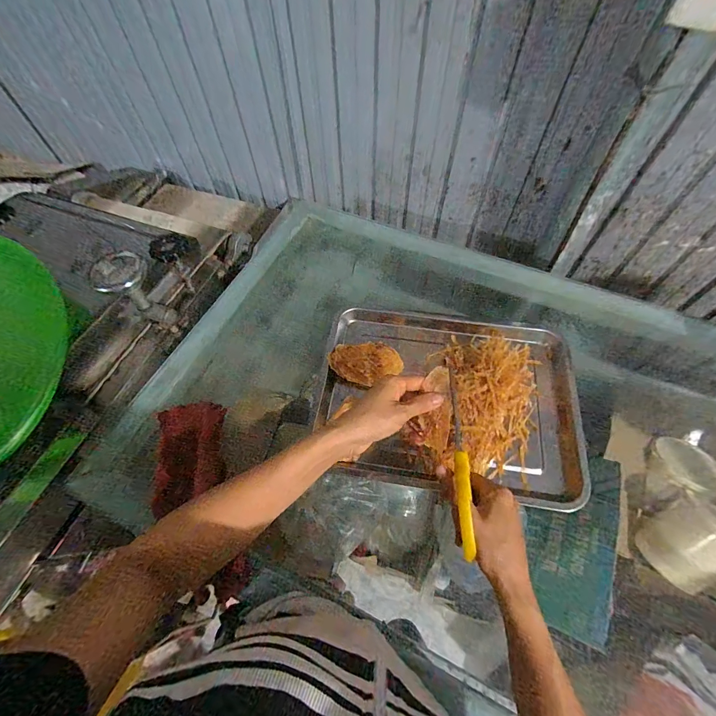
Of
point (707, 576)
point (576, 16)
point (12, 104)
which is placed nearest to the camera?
point (576, 16)

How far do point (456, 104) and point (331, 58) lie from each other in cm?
26.1

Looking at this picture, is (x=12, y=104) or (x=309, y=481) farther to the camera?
(x=12, y=104)

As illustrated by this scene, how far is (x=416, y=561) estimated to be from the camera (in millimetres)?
1011

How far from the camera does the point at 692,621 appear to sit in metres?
0.77

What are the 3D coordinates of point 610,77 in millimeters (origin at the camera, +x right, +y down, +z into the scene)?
(400, -443, 550)

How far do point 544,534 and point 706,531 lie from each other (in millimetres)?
341

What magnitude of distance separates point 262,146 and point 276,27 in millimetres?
272

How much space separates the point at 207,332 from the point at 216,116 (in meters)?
0.66

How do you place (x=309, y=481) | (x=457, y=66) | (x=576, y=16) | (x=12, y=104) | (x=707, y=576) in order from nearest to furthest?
(x=309, y=481) → (x=576, y=16) → (x=457, y=66) → (x=707, y=576) → (x=12, y=104)

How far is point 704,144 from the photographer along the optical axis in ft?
1.90

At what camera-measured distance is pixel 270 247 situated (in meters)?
0.72

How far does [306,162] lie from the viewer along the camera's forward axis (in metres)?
0.89

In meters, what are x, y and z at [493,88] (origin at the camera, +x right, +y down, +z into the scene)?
(0.244, -0.484, 0.625)

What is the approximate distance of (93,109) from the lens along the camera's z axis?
1.01 metres

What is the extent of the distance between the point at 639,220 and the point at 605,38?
33.8 cm

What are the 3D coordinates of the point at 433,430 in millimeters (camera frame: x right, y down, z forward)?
(88, 85, 405)

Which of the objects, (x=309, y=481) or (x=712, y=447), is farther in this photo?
(x=712, y=447)

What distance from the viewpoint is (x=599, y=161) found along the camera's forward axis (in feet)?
1.88

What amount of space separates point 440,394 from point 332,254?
1.399 ft

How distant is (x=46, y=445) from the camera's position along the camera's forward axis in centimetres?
53.4

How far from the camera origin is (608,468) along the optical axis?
0.88 metres
